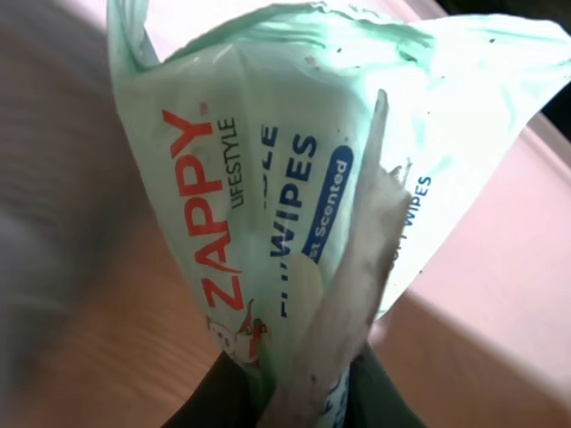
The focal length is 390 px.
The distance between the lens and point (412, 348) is 0.730 m.
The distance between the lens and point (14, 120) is 0.484 m.
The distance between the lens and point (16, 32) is 0.534 m.
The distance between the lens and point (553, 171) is 0.502 m.
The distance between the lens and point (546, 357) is 0.853 m.
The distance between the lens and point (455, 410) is 0.723 m.
